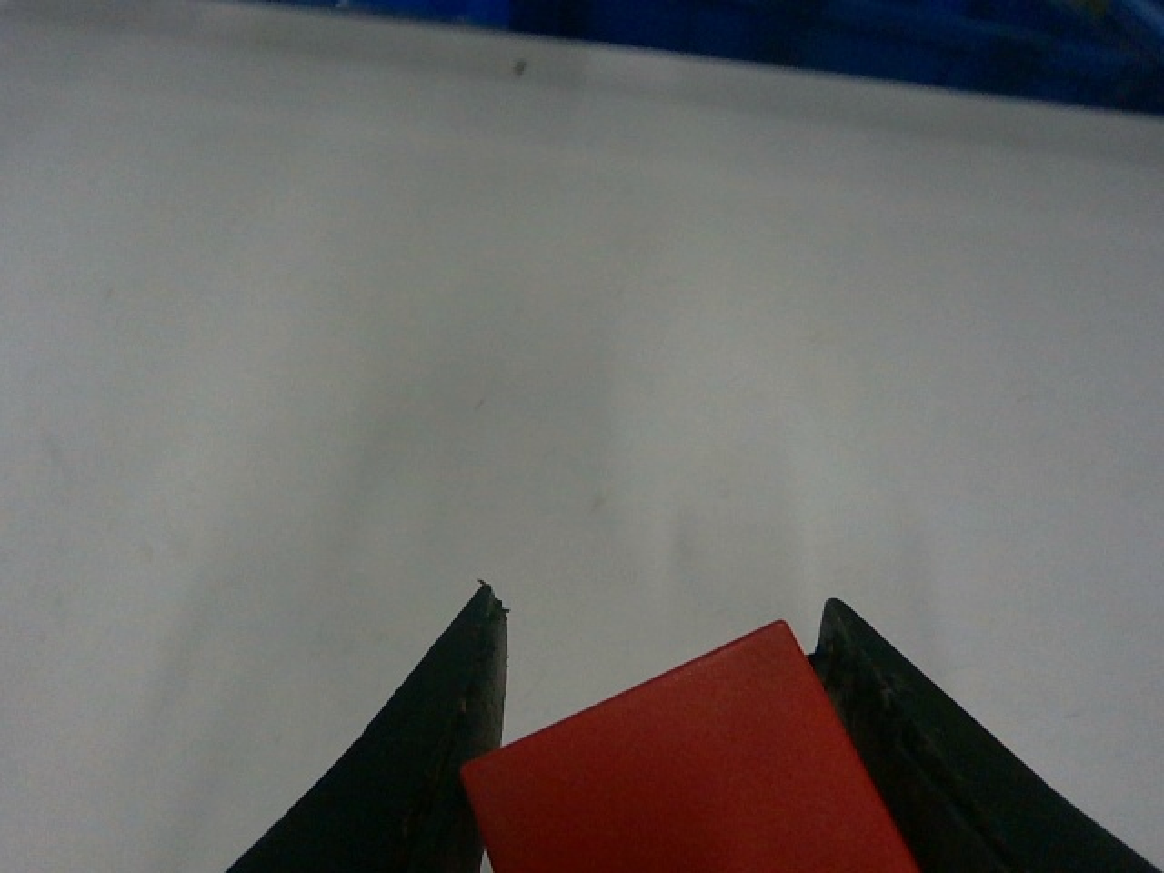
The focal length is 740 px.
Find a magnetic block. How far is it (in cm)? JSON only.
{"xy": [972, 810], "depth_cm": 6.4}
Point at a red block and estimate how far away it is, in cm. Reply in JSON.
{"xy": [717, 768], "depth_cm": 6.9}
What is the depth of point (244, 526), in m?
0.174
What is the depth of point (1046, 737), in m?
0.162
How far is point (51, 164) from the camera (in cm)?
24.0
